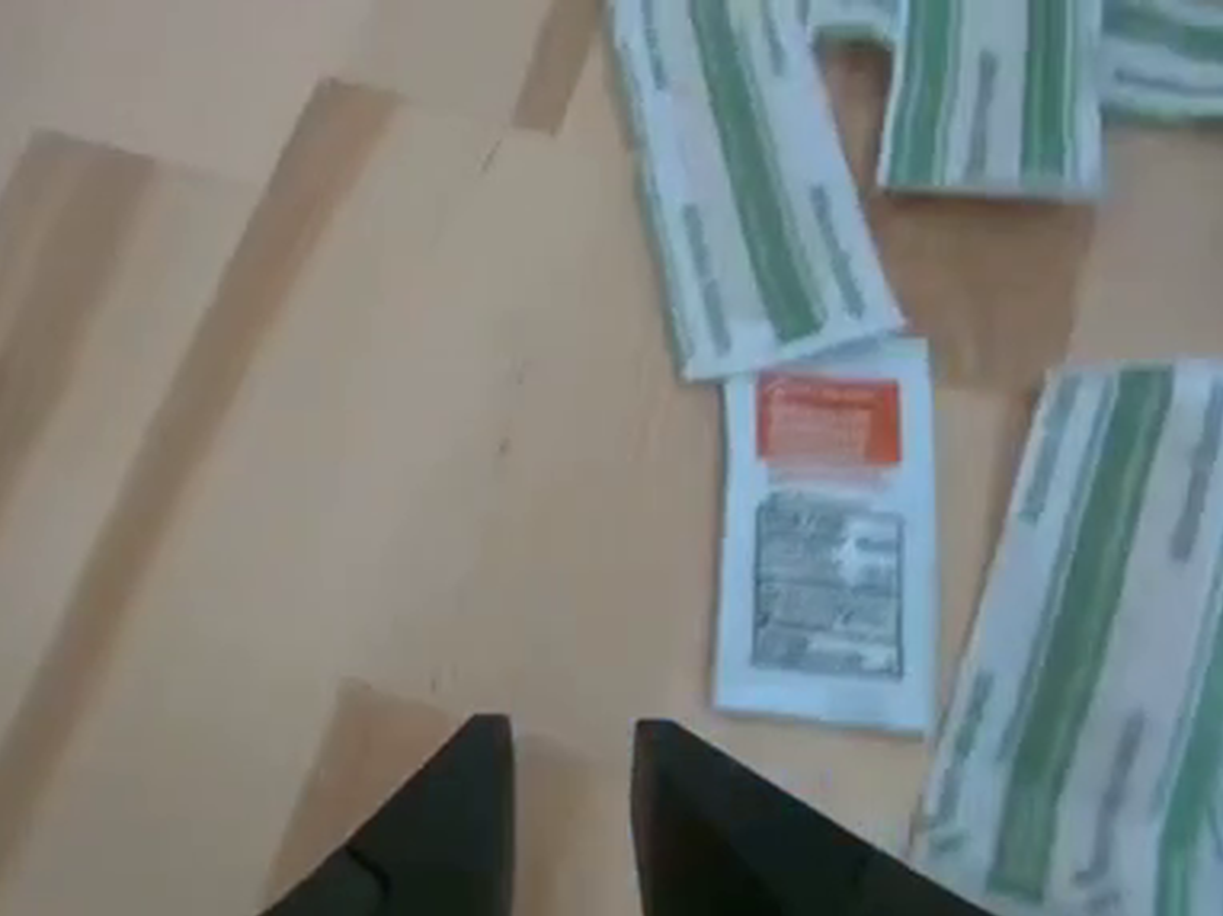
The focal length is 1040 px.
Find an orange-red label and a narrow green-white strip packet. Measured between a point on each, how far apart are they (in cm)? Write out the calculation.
Orange-red label: pixel (827, 417), depth ≈ 16.1 cm
Narrow green-white strip packet: pixel (753, 219), depth ≈ 17.2 cm
Difference across the image ≈ 3.6 cm
Depth difference = 17.2 − 16.1 = 1.1 cm
Total distance = √(difference across the image² + depth difference²) = √(3.6² + 1.1²) = 3.8 cm
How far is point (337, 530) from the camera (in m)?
0.16
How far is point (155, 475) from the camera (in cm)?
16.3
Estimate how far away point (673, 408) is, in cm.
16.3
